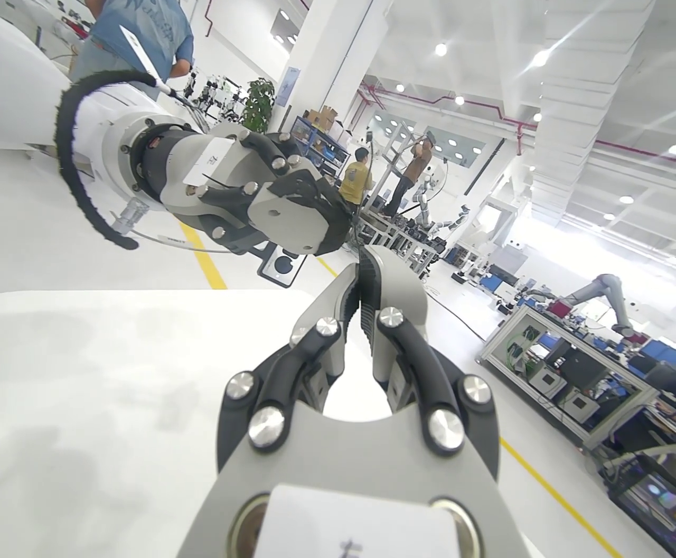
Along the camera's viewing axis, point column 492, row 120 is 544.4 cm out.
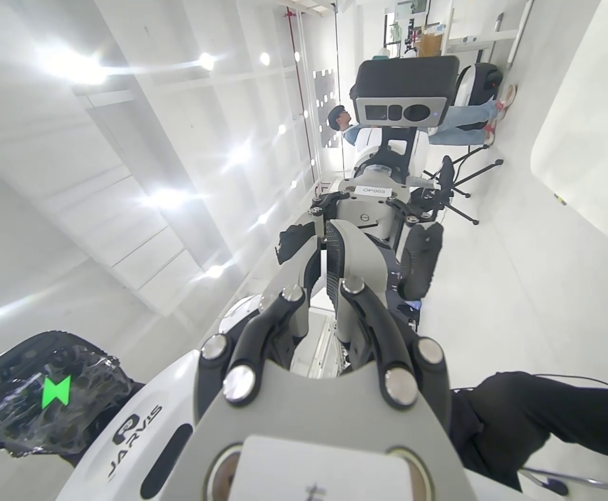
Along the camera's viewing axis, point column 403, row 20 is 486.6 cm out.
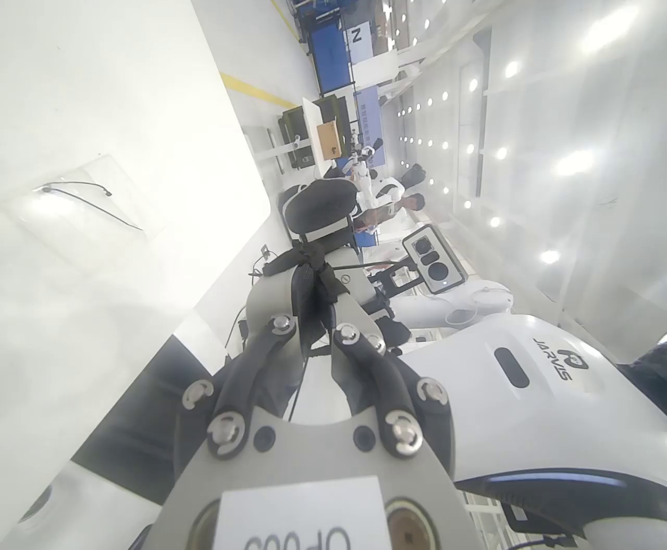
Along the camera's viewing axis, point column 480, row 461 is 32.7 cm out.
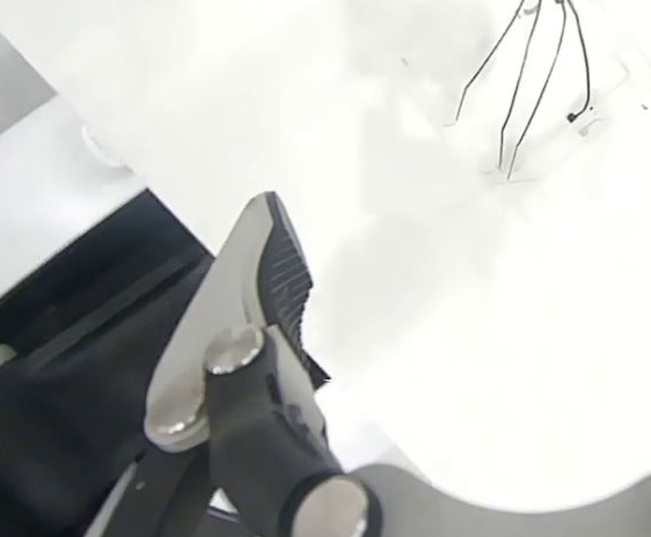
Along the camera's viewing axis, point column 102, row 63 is 29.8 cm out.
